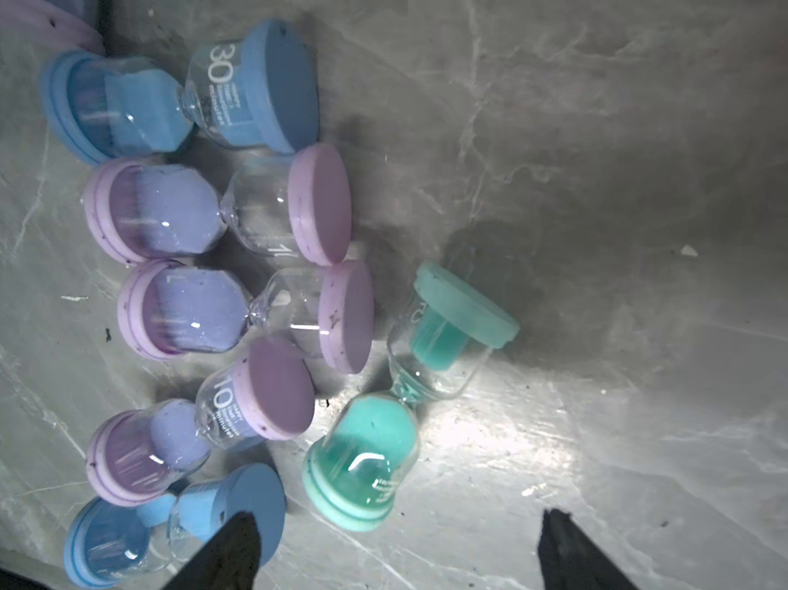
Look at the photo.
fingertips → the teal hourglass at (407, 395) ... 64 millimeters
